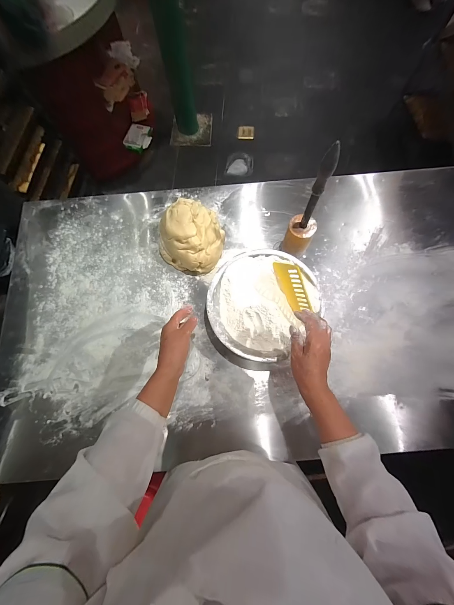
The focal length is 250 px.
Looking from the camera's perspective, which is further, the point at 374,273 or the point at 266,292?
the point at 374,273

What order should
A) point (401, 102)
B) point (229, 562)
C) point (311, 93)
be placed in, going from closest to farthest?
point (229, 562) < point (401, 102) < point (311, 93)

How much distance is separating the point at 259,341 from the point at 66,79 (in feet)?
5.083

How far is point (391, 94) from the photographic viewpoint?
1.800m

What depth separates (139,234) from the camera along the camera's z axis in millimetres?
762

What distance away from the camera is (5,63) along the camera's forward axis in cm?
101.7

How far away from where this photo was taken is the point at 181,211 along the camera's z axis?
0.633 metres

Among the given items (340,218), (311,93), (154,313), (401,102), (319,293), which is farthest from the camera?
(311,93)

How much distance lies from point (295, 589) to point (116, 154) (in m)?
2.019

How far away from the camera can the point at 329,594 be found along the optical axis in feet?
0.650

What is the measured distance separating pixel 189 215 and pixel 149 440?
1.649 ft

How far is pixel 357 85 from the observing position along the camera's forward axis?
6.410 ft

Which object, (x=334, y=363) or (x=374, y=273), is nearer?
(x=334, y=363)

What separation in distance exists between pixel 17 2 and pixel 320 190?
1.367 m

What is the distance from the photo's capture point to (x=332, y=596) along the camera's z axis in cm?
19.8

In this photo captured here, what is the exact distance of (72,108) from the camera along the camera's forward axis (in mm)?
1274

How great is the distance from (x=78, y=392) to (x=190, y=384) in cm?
29.1

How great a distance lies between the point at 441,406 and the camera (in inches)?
24.78

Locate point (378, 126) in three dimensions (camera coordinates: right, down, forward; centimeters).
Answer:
(115.5, -134.4, 189.4)

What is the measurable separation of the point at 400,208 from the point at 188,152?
158.6cm

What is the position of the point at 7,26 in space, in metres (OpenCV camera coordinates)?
(-0.840, -1.057, 0.948)

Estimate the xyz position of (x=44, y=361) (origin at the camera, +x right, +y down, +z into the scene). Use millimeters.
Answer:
(-490, 159, 665)

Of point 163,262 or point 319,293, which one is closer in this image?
point 319,293
